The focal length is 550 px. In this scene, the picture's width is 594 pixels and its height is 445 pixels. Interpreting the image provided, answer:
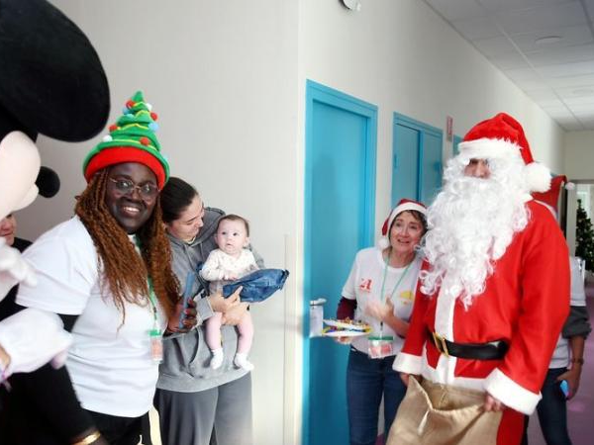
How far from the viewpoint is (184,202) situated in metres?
2.19

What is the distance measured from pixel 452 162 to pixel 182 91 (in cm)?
159

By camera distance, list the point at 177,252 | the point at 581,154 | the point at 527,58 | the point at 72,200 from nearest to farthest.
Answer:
the point at 177,252 < the point at 72,200 < the point at 527,58 < the point at 581,154

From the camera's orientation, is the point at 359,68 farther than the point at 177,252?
Yes

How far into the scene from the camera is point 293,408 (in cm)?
296

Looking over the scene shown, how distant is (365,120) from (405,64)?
2.52ft

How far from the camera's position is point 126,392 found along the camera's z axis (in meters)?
1.48

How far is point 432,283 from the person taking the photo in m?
2.16

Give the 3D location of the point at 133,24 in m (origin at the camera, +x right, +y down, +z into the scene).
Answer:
(-0.96, -1.16, 3.21)

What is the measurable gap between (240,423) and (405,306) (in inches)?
35.3

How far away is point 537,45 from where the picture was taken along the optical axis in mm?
5477

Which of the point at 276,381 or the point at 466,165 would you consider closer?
the point at 466,165

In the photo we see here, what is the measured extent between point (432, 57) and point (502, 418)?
3.25 meters

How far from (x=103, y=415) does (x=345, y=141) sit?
90.6 inches

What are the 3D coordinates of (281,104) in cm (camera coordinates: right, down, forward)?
(-8, -62, 288)

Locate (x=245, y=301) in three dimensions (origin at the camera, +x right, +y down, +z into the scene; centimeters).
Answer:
(-21, 32, 226)

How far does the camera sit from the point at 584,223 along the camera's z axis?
39.5 ft

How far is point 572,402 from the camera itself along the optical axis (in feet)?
14.8

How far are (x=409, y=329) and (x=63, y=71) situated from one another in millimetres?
1784

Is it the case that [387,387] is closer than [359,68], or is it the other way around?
[387,387]

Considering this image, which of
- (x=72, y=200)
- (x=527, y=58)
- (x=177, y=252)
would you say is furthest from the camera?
(x=527, y=58)

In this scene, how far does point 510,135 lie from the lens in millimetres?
2215

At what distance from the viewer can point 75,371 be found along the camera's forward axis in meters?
1.43
